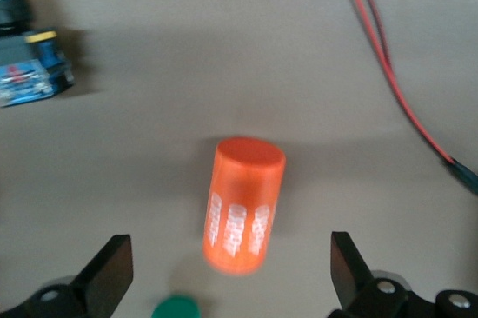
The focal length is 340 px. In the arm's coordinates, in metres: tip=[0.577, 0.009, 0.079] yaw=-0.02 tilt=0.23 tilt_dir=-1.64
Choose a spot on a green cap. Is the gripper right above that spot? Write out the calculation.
Green cap: at (177, 305)
Where the gripper would land: (238, 190)
Error right in the picture ≈ -0.056 m
Error up in the picture ≈ -0.126 m
Picture right, in the arm's axes = (cos(yaw), sin(yaw)) = (cos(-0.02), sin(-0.02)) = (1.000, -0.020)
Picture up, in the arm's axes = (-sin(yaw), cos(yaw)) = (0.020, 1.000)
Move = error right * picture right + error up * picture up = -0.056 * (1.000, -0.020) + (-0.126) * (0.020, 1.000) = (-0.059, -0.125) m
Goal = tip + move = (0.577, 0.009) + (-0.059, -0.125) = (0.518, -0.116) m
Distance to move = sqrt((-0.059)^2 + (-0.125)^2) = 0.138 m
Lined up (within 0.02 m)? 0.138 >= 0.02, so no
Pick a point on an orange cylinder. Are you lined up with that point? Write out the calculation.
Orange cylinder: at (248, 165)
Where the gripper would land: (238, 190)
Error right in the picture ≈ 0.007 m
Error up in the picture ≈ 0.016 m
Picture right, in the arm's axes = (cos(yaw), sin(yaw)) = (cos(-0.02), sin(-0.02)) = (1.000, -0.020)
Picture up, in the arm's axes = (-sin(yaw), cos(yaw)) = (0.020, 1.000)
Move = error right * picture right + error up * picture up = 0.007 * (1.000, -0.020) + 0.016 * (0.020, 1.000) = (0.007, 0.016) m
Goal = tip + move = (0.577, 0.009) + (0.007, 0.016) = (0.584, 0.025) m
Distance to move = sqrt(0.007^2 + 0.016^2) = 0.017 m
Lined up (within 0.02 m)? 0.017 < 0.02, so yes
